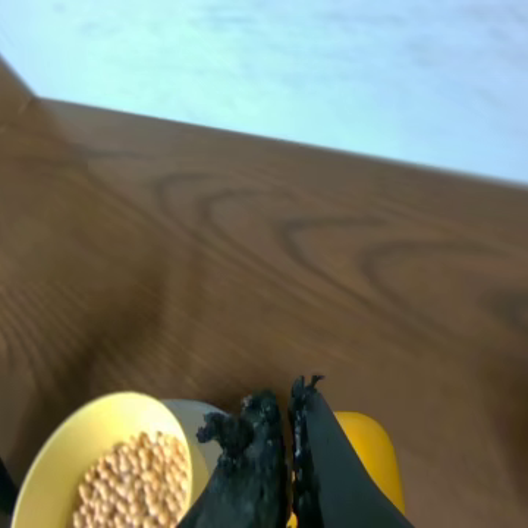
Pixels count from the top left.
Give me the side offset to the yellow-green bowl at <123, 415>, measured from the fingertips.
left 9.5 centimeters
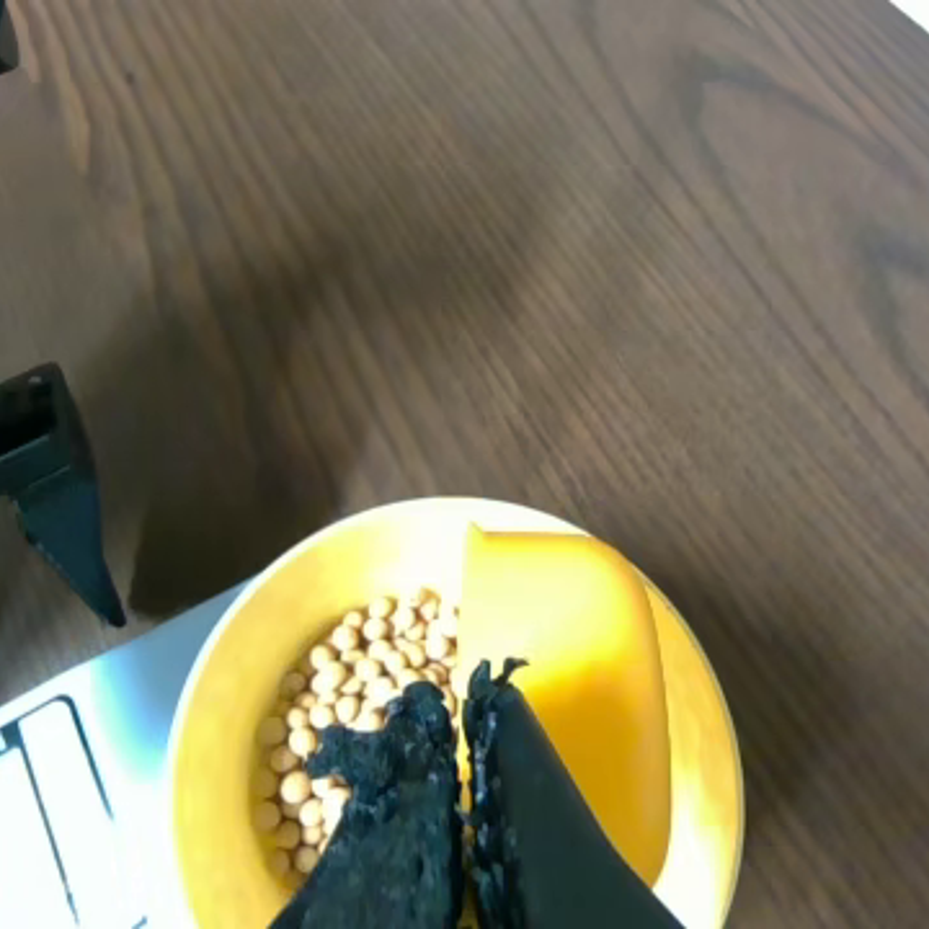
Give me the side offset to the yellow-green bowl at <393, 550>, measured from the fingertips.
left 1.0 centimeters
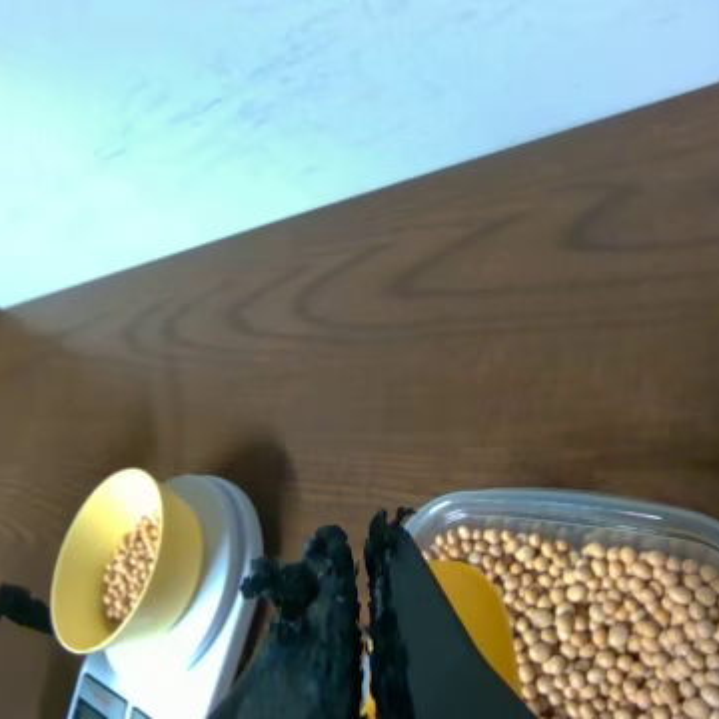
Give me the side offset to the yellow-green bowl at <130, 498>, measured from the fingertips.
left 15.7 centimeters
